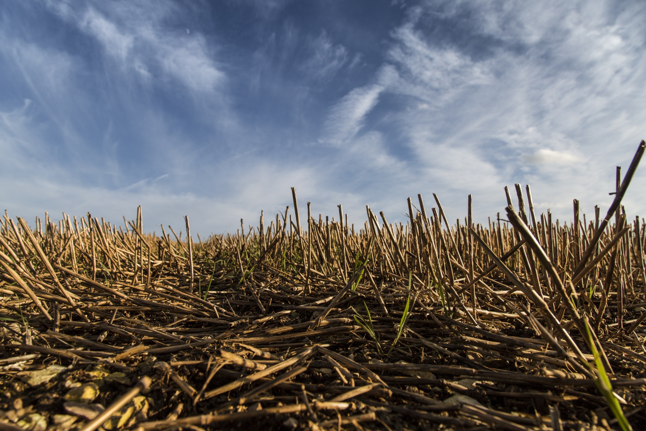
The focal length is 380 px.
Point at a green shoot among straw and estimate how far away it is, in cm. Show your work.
Pixel: (403, 315)
Edge pixels: (389, 353), (411, 272)
Apparent size = √((411 - 389)² + (353 - 272)²) = 84 px
Physical size ≈ 9.1 cm
Depth = focal length × physical size / apparent size = 380 × 9.1 / 84 = 41.2 cm
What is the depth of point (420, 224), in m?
0.54
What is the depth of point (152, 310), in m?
0.54
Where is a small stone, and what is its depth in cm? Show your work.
Pixel: (42, 375)
Edge pixels: (24, 381), (66, 367)
Apparent size = √((66 - 24)² + (381 - 367)²) = 44 px
Physical size ≈ 4.2 cm
Depth = focal length × physical size / apparent size = 380 × 4.2 / 44 = 36.3 cm
